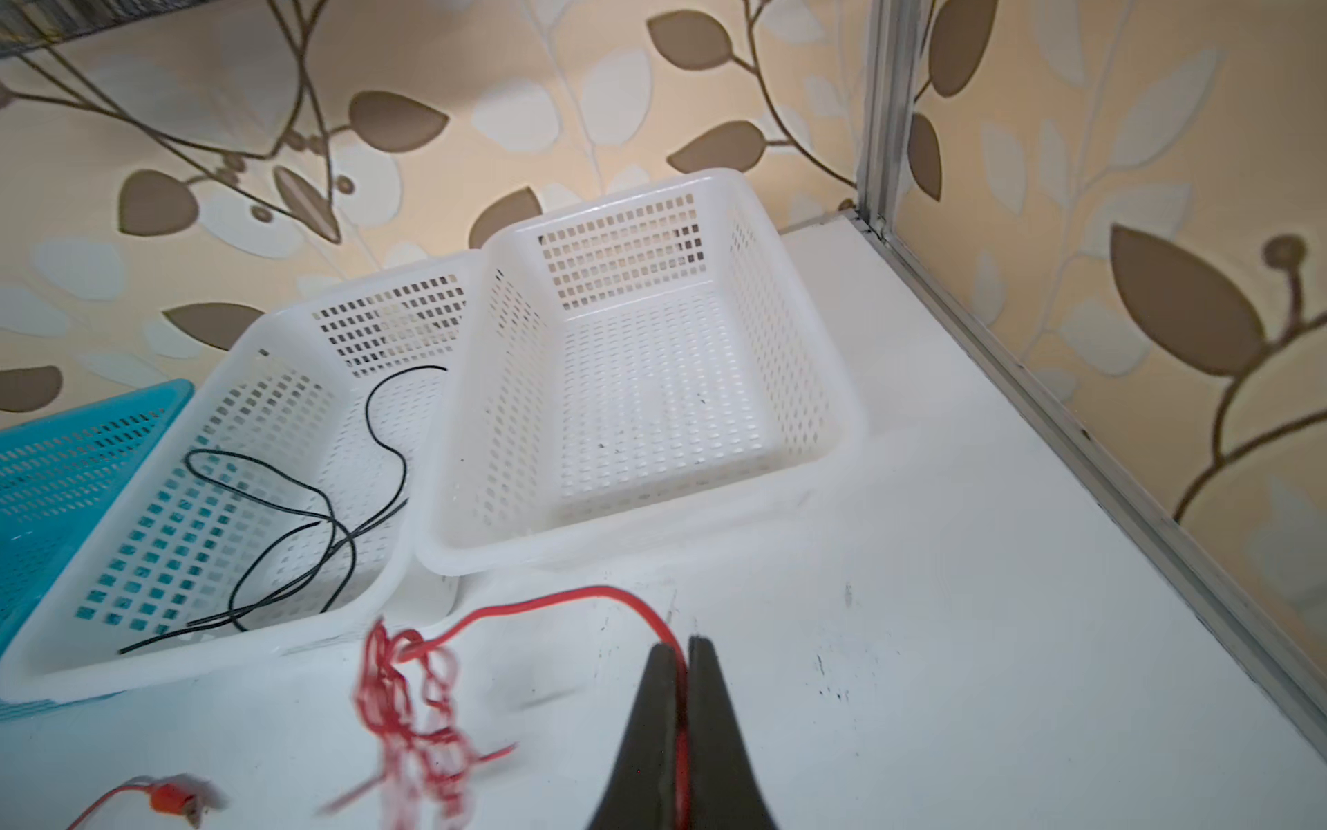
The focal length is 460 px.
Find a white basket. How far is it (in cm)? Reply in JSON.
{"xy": [652, 404], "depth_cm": 42.1}
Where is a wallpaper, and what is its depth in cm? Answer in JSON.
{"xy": [1113, 203], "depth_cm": 30.9}
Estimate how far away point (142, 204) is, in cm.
43.8
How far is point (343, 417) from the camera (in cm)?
50.5
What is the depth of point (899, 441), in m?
0.349
